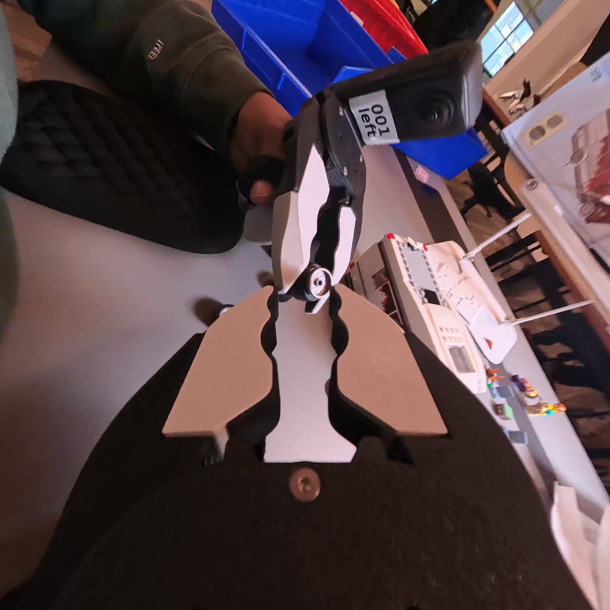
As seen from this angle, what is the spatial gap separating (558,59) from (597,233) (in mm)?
5590

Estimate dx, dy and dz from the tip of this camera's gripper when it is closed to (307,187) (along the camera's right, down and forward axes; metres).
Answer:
(0.002, -0.060, 0.006)

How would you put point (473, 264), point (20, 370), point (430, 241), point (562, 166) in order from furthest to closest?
point (473, 264)
point (430, 241)
point (562, 166)
point (20, 370)

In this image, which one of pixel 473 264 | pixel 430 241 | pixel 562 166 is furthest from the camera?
pixel 473 264

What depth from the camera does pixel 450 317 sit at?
0.24 m

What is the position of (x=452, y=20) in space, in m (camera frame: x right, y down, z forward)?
(1.401, -2.697, 2.429)

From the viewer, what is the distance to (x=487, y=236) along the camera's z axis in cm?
323.9

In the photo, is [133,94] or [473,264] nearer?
[133,94]

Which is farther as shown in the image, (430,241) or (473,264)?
(473,264)

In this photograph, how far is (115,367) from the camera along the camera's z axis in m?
0.16

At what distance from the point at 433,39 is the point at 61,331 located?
12.551 ft

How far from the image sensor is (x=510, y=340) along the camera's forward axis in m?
0.47

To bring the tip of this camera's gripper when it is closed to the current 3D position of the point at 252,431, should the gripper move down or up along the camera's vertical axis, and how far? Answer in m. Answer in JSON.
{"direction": "down", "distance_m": 0.043}

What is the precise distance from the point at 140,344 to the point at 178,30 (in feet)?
0.83

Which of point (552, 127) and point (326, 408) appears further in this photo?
point (552, 127)

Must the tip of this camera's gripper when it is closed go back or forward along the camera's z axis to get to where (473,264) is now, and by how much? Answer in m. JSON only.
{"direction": "forward", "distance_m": 0.410}

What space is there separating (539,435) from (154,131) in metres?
0.63

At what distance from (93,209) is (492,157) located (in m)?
3.05

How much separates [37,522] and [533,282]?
227.6 centimetres

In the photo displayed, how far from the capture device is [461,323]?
0.815ft

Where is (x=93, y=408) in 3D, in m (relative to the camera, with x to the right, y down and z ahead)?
(-0.122, 0.060, 0.148)

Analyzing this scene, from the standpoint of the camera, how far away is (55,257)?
0.17 m

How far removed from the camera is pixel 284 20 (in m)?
0.46

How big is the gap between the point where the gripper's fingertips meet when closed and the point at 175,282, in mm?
119

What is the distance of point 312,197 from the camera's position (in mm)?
155

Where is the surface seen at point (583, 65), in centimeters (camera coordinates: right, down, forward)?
(148.8, -128.1, 136.9)

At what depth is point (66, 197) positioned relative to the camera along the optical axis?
0.583ft
